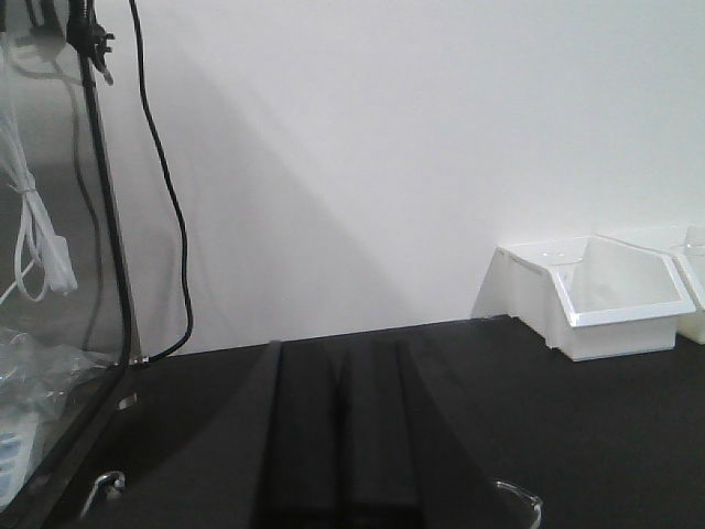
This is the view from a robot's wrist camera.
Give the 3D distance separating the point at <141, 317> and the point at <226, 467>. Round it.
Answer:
81 cm.
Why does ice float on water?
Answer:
Ice floats because it is less dense than liquid water.
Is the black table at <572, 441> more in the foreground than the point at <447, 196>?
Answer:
Yes.
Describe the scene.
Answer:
A dark, flat surface stretches out in front of a plain pale wall, with white open-fronted plastic bins at the right. On the left are a dark upright pole, a hanging black cable, a bundled white cord and some clear plastic. The dark shapes of what look like gripper fingers reach in from the bottom of the view.
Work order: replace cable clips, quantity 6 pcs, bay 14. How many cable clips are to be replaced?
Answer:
The work order calls for 6 pcs.
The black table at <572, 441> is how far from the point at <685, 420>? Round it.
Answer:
12 cm.
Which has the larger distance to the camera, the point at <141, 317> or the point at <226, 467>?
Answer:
The point at <141, 317>.
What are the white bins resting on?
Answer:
The white bins are resting on the black surface.
